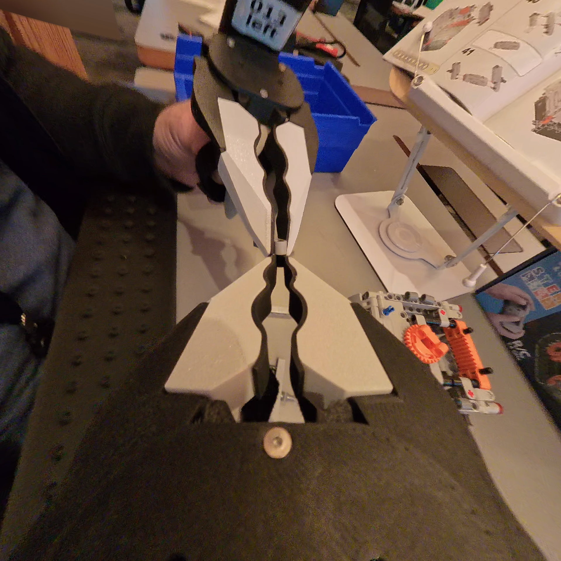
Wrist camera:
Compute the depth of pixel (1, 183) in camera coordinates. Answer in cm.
19.7 cm
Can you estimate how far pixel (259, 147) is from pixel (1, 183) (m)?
0.218 m
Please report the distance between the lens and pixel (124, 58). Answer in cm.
199.6 cm
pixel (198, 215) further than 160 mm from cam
yes
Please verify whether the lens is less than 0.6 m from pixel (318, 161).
yes
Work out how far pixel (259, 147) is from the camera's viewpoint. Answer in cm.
18.8 cm
